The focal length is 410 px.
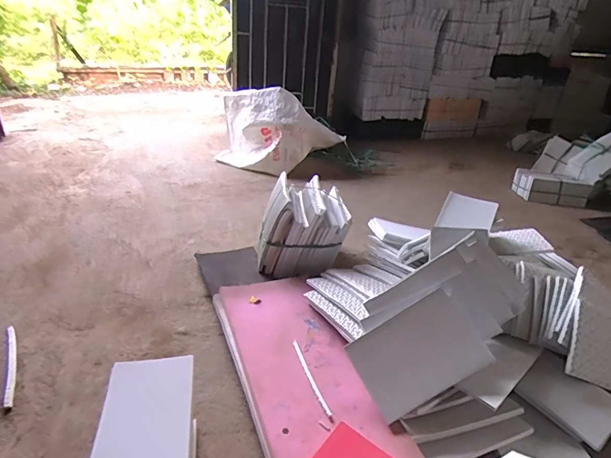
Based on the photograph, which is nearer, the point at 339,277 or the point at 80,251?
the point at 339,277

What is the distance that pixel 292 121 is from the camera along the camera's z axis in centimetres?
208.8

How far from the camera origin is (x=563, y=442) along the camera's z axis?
2.859ft

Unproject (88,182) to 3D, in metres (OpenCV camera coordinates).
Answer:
(-0.976, -0.208, 1.842)

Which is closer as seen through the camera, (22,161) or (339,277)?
(339,277)

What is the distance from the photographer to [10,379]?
0.929 m

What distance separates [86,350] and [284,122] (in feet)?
4.699

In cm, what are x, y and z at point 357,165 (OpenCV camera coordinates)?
(29.5, -36.4, 234.7)

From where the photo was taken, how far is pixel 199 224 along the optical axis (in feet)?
5.303

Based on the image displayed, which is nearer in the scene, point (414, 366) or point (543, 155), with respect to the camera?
point (414, 366)

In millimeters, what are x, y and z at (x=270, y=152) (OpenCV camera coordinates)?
(-181, -399, 2132)

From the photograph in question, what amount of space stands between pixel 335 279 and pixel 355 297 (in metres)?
0.112

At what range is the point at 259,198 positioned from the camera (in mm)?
1825

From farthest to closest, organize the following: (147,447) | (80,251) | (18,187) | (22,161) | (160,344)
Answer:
1. (22,161)
2. (18,187)
3. (80,251)
4. (160,344)
5. (147,447)

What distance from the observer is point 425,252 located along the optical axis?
1.169 meters

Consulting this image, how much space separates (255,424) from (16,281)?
0.901 m

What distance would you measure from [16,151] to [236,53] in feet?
4.454

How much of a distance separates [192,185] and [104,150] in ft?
2.356

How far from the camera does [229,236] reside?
5.138 feet

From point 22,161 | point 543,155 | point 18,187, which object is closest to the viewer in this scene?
point 18,187

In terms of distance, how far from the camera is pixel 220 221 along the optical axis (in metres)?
1.641

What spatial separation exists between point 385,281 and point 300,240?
278 millimetres

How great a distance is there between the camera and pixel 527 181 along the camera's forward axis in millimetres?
2080
